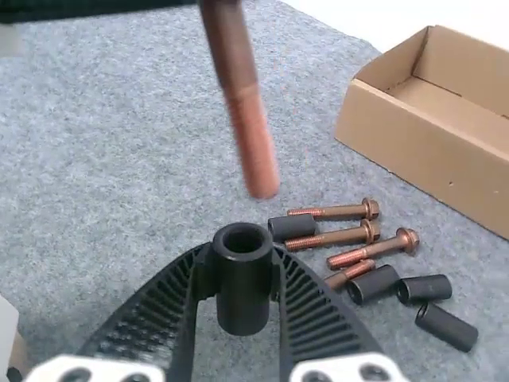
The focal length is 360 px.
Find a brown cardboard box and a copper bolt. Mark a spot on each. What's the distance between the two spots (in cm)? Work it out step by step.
Brown cardboard box: pixel (430, 121), depth ≈ 28.8 cm
Copper bolt: pixel (406, 240), depth ≈ 27.7 cm
Difference across the image ≈ 9.7 cm
Depth difference = 28.8 − 27.7 = 1.1 cm
Distance = √(difference across the image² + depth difference²) = √(9.7² + 1.1²) = 9.8 cm
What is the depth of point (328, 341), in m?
0.09
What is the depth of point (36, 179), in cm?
29.7
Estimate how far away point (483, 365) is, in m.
0.23
